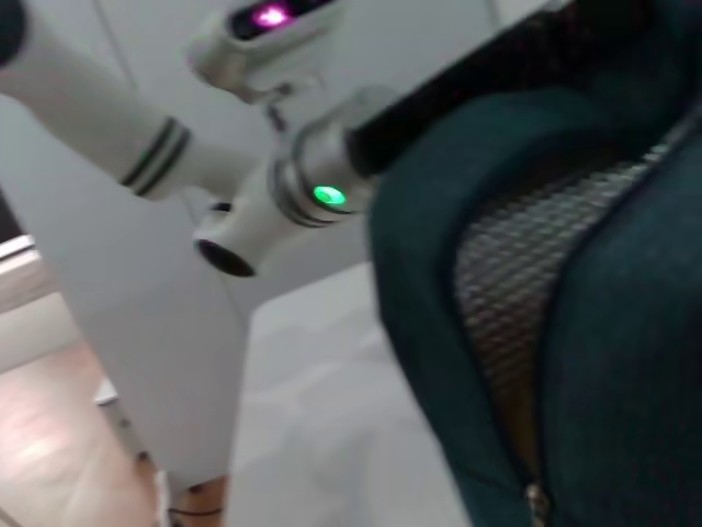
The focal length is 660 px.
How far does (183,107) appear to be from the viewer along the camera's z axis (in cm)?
133.5

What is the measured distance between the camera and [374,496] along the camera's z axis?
0.37 m

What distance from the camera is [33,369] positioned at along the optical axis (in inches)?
122.95

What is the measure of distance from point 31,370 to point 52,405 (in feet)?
1.86

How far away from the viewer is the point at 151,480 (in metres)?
1.90

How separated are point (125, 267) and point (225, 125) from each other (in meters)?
0.39

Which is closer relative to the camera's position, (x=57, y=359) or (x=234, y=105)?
(x=234, y=105)

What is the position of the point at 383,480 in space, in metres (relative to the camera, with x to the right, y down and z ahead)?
(0.014, 0.121, 0.375)

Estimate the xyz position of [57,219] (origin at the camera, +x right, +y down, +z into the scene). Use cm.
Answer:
(-63.9, -9.9, 142.4)

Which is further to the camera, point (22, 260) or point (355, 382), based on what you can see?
point (22, 260)

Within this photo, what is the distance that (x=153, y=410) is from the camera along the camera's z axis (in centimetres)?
159.7

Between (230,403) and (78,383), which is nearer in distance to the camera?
(230,403)

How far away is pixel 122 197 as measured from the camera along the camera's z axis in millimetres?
1405

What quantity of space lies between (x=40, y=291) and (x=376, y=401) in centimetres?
370.4

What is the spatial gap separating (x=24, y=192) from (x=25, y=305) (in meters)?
2.58

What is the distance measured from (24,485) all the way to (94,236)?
113.1 cm

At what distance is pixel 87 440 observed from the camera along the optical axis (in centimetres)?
225.5

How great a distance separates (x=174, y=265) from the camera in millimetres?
1454

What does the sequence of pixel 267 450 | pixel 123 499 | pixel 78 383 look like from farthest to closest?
pixel 78 383 > pixel 123 499 > pixel 267 450

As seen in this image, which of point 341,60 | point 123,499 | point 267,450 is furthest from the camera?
point 123,499

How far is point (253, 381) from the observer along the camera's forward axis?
55.5 centimetres

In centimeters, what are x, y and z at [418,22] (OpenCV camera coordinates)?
(11.4, -46.2, 126.9)
